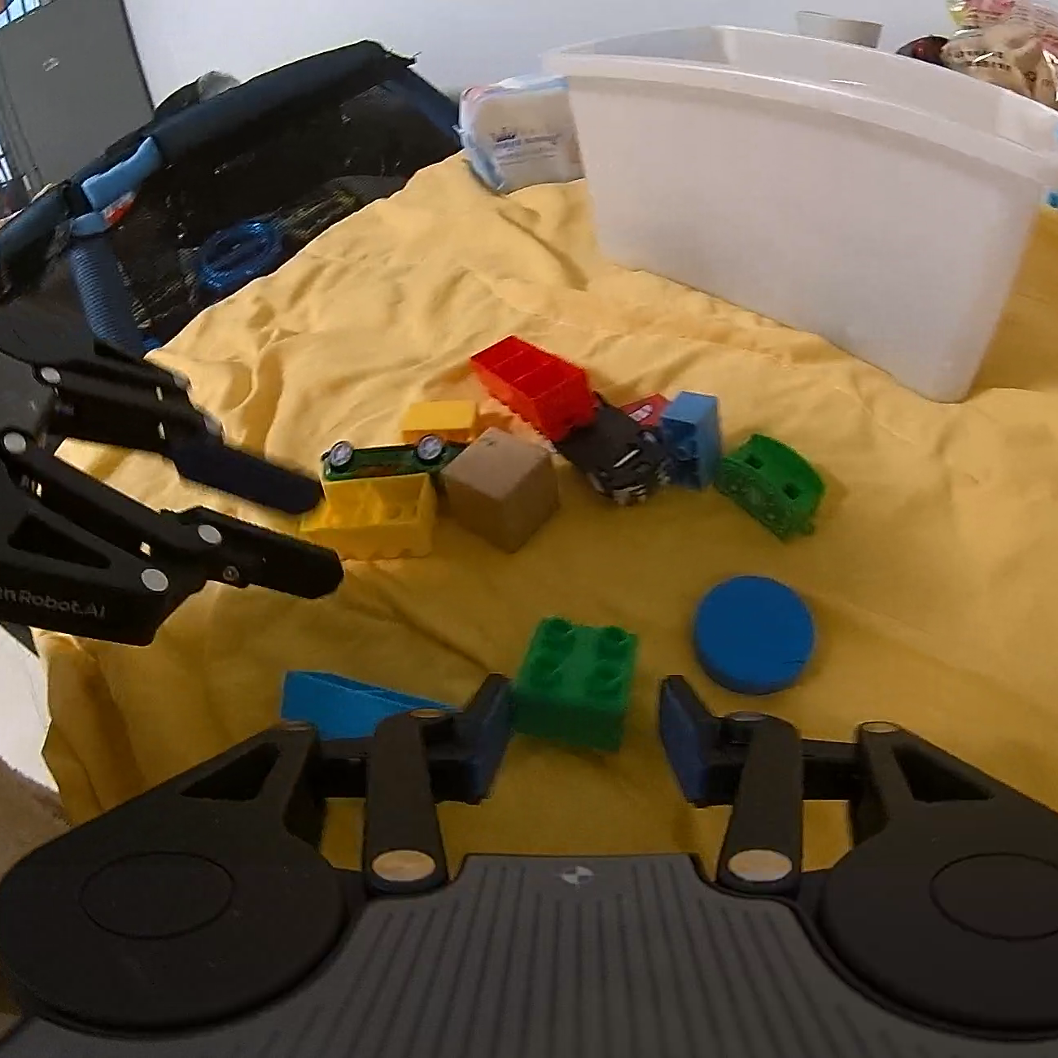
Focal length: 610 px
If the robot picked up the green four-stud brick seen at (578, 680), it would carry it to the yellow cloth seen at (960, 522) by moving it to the right in the frame.
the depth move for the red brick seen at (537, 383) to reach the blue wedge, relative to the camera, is closer
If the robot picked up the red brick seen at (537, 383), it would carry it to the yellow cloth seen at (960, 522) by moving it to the right in the frame.
